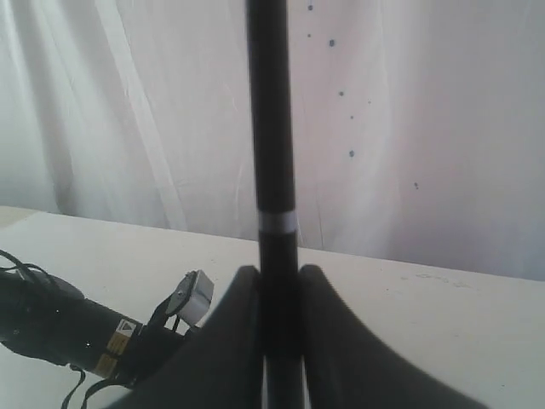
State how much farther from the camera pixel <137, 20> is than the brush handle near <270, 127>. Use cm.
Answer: 76.5cm
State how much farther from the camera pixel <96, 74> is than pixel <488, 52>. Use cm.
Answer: 43.0cm
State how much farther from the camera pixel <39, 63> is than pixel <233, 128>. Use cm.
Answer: 25.0cm
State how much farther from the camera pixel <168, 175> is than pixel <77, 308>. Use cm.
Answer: 60.7cm
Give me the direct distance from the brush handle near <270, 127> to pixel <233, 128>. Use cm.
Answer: 74.9cm
